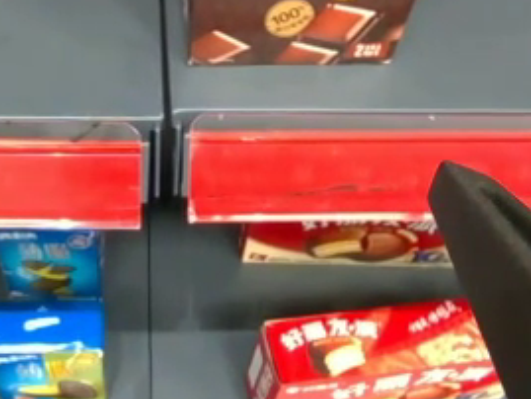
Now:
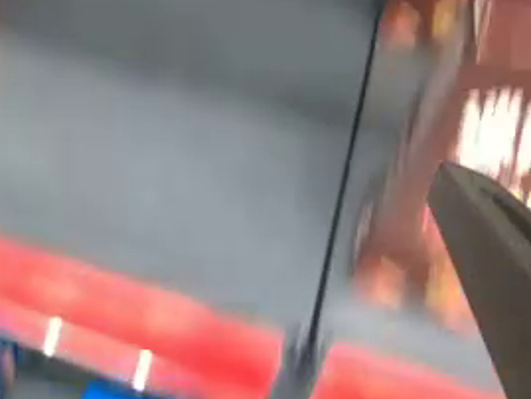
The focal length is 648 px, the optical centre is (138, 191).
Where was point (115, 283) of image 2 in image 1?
out of view
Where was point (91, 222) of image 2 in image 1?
out of view
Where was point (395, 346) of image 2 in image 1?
[253, 107]
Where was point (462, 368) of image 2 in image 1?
[323, 106]
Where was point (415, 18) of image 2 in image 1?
out of view
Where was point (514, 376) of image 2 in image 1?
on the gripper
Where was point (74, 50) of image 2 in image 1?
out of view
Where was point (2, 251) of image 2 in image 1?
out of view
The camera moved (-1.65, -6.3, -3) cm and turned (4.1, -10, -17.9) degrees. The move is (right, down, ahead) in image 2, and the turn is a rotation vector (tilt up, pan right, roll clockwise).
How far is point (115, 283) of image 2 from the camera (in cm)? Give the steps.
Same point in image 1: out of view, so can't triangulate
Estimated depth ≈ 30.9 cm
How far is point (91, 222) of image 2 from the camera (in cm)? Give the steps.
Same point in image 1: out of view, so can't triangulate
Estimated depth ≈ 32.8 cm
